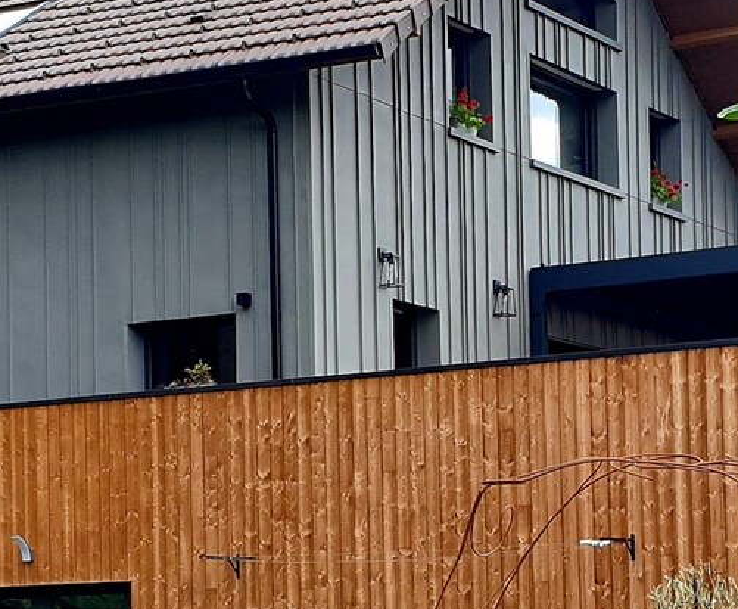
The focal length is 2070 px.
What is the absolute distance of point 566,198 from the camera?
70.9 feet

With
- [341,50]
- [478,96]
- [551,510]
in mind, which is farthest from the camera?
[478,96]

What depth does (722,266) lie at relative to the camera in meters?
20.3

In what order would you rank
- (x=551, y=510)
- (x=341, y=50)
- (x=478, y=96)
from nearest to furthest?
(x=551, y=510)
(x=341, y=50)
(x=478, y=96)

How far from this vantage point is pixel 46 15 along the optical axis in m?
21.2

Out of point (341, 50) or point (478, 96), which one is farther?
point (478, 96)

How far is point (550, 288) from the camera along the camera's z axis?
20636mm

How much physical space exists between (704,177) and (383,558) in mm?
11433

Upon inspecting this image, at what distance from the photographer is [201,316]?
18.1 m

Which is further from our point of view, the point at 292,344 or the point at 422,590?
the point at 292,344

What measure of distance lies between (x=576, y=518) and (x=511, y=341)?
6.76m

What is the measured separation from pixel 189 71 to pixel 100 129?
1.54 metres

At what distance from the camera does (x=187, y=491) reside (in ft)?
49.8

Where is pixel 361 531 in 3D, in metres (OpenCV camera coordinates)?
(-0.05, 1.59, 14.46)

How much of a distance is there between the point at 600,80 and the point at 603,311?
2.47 metres

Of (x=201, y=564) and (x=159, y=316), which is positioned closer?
(x=201, y=564)

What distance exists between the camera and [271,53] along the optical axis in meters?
17.4

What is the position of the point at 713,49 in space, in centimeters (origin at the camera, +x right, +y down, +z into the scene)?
(393, -290, 2393)

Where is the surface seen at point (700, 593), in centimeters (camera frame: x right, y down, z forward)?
(207, 180, 1291)

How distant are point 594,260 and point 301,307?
513 cm

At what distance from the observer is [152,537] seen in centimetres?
1528

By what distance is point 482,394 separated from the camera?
557 inches

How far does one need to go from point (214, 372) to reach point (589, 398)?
539 cm
